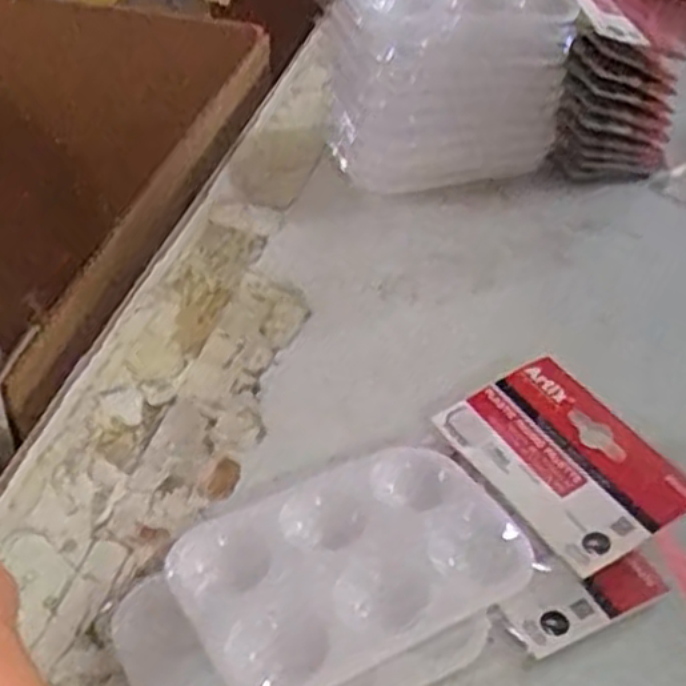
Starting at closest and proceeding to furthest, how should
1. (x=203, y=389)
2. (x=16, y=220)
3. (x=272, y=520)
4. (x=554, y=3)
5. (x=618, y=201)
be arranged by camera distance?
(x=272, y=520) < (x=203, y=389) < (x=554, y=3) < (x=618, y=201) < (x=16, y=220)

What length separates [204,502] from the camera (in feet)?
1.321

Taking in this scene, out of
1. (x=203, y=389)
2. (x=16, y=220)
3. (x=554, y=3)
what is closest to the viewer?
(x=203, y=389)

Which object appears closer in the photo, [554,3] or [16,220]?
[554,3]

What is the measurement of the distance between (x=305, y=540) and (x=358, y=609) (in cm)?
3.7

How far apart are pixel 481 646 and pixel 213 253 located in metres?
0.280

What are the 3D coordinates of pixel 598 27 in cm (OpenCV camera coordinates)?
(14.3, -17.7, 54.0)

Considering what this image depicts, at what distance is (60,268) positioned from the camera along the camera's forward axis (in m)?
1.052

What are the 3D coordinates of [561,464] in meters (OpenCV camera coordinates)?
(0.089, 0.049, 0.387)

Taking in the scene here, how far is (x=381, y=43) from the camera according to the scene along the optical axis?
0.488 m

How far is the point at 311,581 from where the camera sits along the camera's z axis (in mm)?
344

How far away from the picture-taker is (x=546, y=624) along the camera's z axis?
1.148ft

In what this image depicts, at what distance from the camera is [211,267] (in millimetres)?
528

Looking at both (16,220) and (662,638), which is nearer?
(662,638)

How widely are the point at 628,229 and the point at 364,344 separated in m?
0.190

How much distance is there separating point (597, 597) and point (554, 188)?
29.6cm

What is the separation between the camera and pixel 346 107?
1.808 ft

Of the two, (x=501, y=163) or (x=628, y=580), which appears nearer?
(x=628, y=580)

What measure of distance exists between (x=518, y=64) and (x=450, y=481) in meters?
0.254

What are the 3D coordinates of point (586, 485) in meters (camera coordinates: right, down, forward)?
(0.097, 0.057, 0.377)

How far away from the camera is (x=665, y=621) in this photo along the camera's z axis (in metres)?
0.356

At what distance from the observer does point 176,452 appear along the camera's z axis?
0.424 metres

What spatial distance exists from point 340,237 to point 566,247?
0.134 meters
